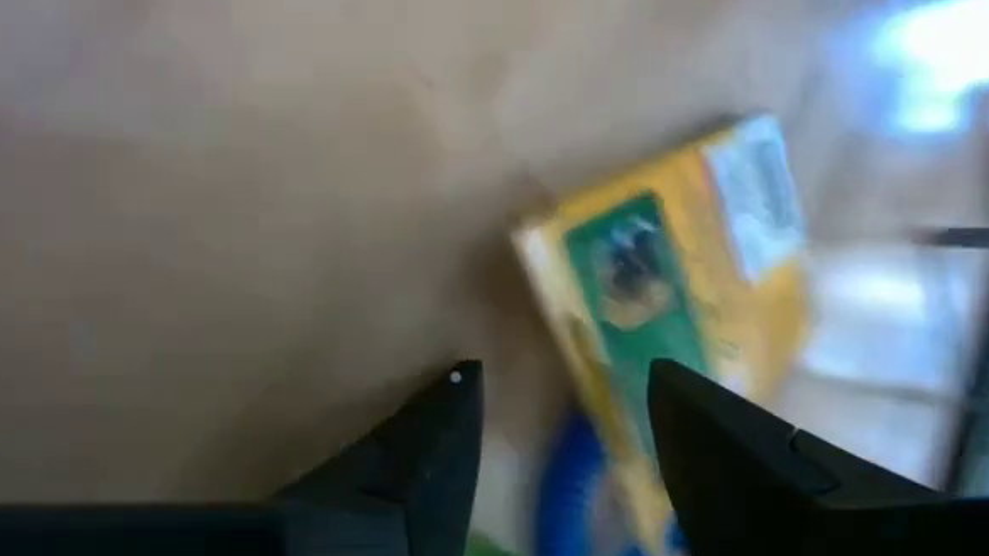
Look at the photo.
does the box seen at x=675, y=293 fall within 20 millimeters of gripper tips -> No
